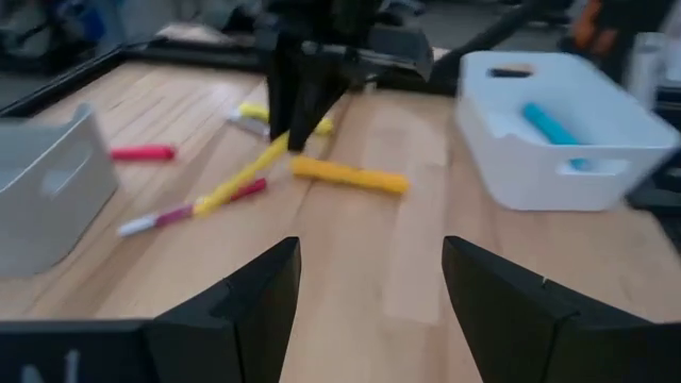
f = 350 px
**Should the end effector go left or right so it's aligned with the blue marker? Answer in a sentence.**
With respect to the fingers, the blue marker is located on the right.

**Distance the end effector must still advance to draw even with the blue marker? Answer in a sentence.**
Only counting the approach direction, the blue marker is forward of the fingertip plane by 12.9 in.

